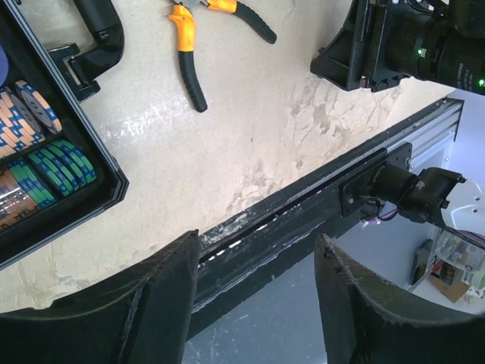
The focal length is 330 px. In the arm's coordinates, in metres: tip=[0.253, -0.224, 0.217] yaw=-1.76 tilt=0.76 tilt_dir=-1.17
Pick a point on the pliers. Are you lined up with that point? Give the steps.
Pliers: at (181, 17)
Where the gripper would land, going straight down: (121, 132)
Offset right in the image ~ 0.060 m
Offset up in the image ~ 0.095 m
Image right, in the arm's axes = (cos(yaw), sin(yaw)) = (cos(-1.76), sin(-1.76)) = (-0.188, -0.982)
Image up, in the arm's axes = (-sin(yaw), cos(yaw)) = (0.982, -0.188)
Move = offset right * image right + offset up * image up = 0.060 * (-0.188, -0.982) + 0.095 * (0.982, -0.188) = (0.082, -0.077) m
Target = tip + move = (0.253, -0.224) + (0.082, -0.077) = (0.335, -0.301) m
Distance to move = sqrt(0.082**2 + (-0.077)**2) = 0.112 m
Lined up (within 0.02 m)? 0.112 >= 0.02, so no
